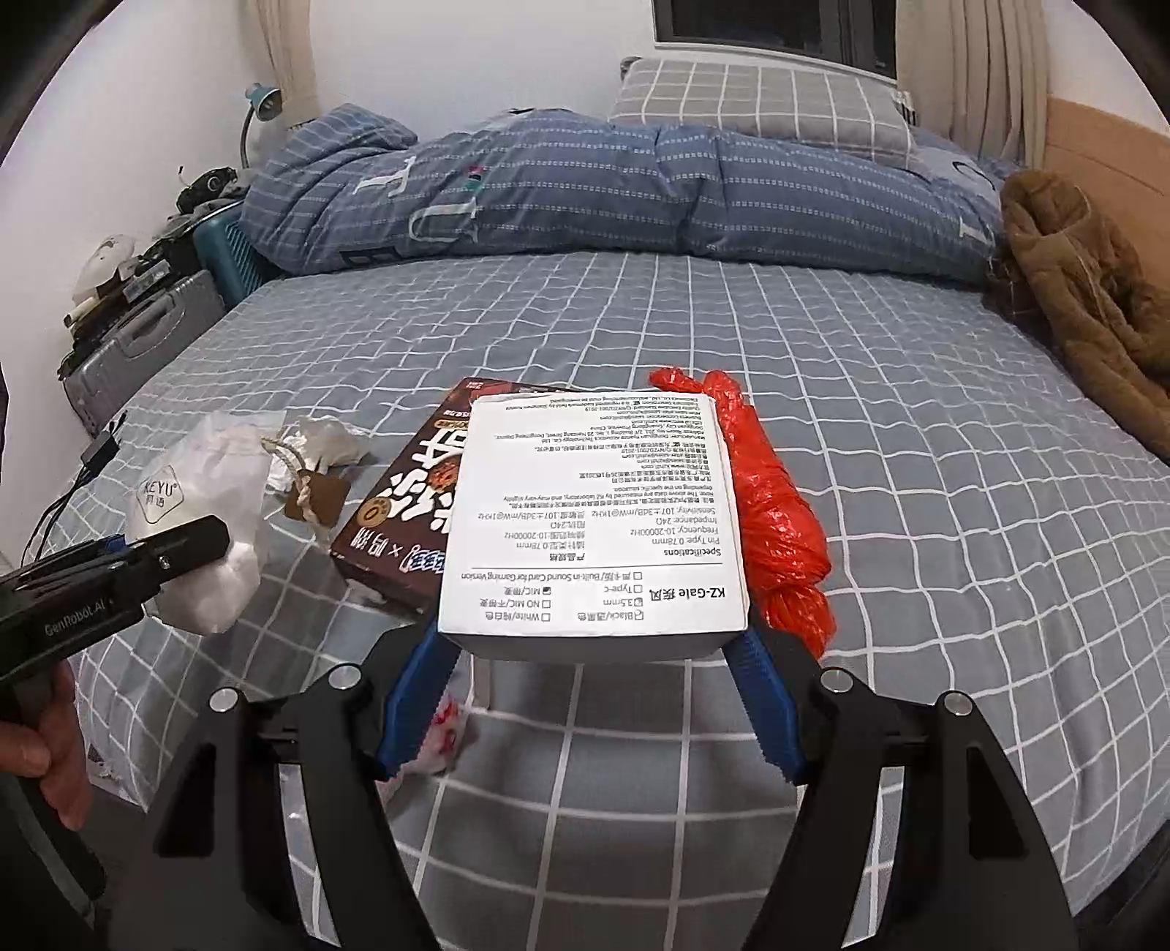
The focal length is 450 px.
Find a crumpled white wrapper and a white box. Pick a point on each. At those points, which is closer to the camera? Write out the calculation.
Crumpled white wrapper: at (326, 447), depth ≈ 28.6 cm
White box: at (597, 513), depth ≈ 10.6 cm
Comparison: 10.6 < 28.6
Closer: white box
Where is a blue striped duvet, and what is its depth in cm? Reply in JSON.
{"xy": [586, 198], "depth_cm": 59.5}
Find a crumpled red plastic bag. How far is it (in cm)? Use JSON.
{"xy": [776, 513], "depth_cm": 18.8}
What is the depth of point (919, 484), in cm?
25.9
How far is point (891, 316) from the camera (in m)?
0.49
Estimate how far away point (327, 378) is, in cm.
42.0
